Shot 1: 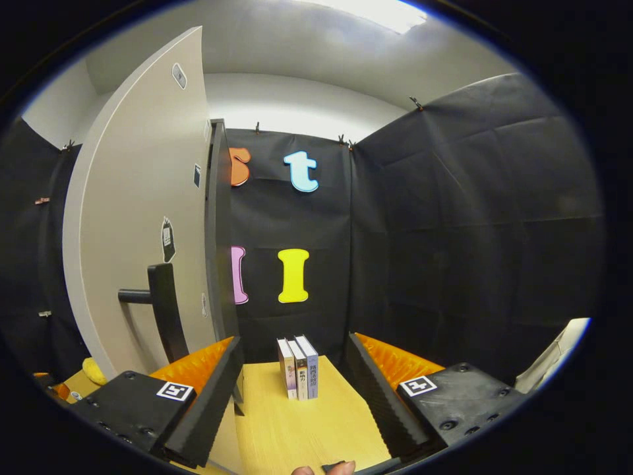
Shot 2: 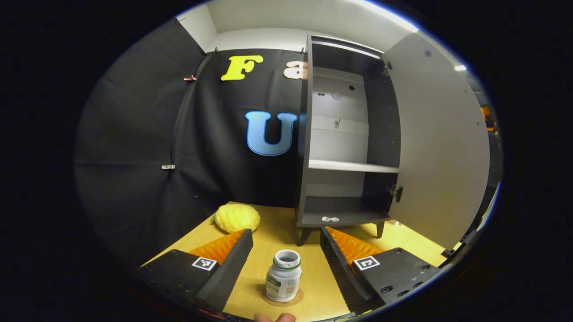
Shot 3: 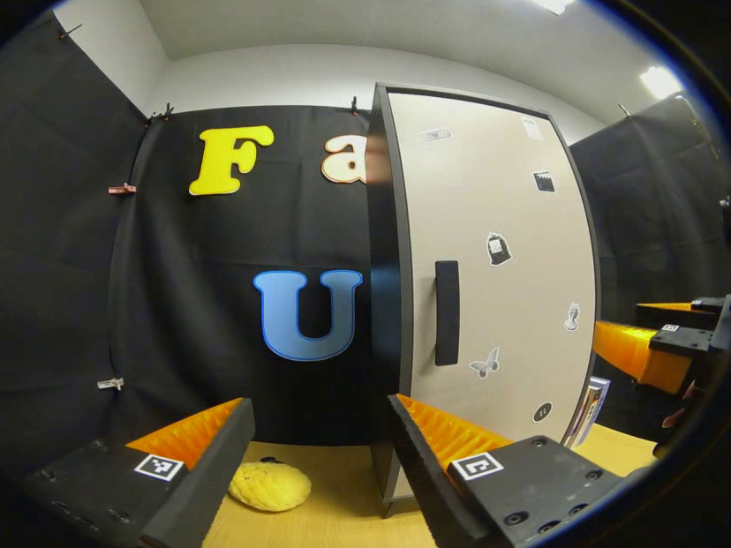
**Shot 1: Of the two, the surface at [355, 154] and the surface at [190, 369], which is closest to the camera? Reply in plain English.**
Checking the surface at [355, 154] against the surface at [190, 369], the one with less depth is the surface at [190, 369].

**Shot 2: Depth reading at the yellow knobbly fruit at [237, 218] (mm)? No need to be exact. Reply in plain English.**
The yellow knobbly fruit at [237, 218] appears at a camera distance of 478 mm.

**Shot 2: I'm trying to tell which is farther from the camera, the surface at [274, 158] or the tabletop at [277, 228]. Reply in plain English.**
Measured from the camera, the farther of the surface at [274, 158] and the tabletop at [277, 228] is the surface at [274, 158].

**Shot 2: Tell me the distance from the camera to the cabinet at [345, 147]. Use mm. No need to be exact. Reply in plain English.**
In camera coordinates, the cabinet at [345, 147] has a depth of 687 mm.

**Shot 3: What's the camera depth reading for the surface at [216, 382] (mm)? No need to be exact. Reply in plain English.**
Relative to the camera, the surface at [216, 382] sits at a depth of 728 mm.

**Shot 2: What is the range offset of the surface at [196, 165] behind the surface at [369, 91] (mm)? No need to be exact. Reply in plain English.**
Depth-wise, the surface at [196, 165] exceeds the surface at [369, 91] by 207 mm.

